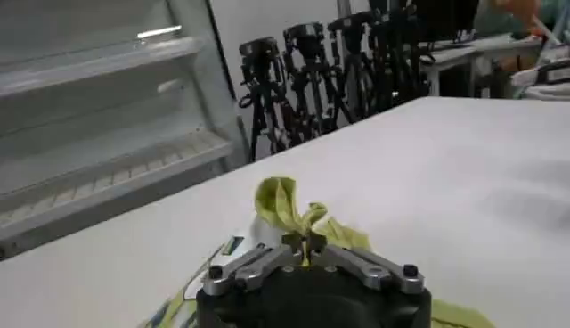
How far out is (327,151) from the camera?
0.619 m

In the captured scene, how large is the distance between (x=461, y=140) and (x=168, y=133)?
1.158m

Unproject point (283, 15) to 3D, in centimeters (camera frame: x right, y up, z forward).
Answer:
(-1.3, 86.6, 167.0)

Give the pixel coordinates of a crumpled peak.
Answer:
(289, 207)

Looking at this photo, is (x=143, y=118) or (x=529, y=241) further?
(x=143, y=118)

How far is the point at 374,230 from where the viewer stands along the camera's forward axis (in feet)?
1.130

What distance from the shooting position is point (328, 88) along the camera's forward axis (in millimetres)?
1485

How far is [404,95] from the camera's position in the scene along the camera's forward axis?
148.4 cm

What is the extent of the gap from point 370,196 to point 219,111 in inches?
32.83

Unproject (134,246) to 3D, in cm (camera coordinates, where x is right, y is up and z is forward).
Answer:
(-22.7, -11.8, 43.7)

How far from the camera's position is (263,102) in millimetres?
1318

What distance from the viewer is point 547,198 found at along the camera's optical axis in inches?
12.79

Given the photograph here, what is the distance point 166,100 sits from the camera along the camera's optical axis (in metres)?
1.278

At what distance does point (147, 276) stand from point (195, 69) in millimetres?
1079

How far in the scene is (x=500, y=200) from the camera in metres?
0.342

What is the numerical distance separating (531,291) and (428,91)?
4.999ft

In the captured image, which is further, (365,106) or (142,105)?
(365,106)

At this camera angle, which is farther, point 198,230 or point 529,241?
point 198,230
